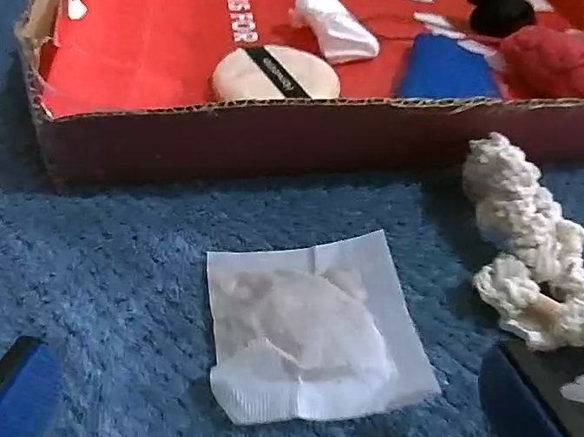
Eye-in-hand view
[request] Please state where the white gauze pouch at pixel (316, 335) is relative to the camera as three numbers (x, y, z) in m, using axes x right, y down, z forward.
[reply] [0.013, 0.038, 0.139]
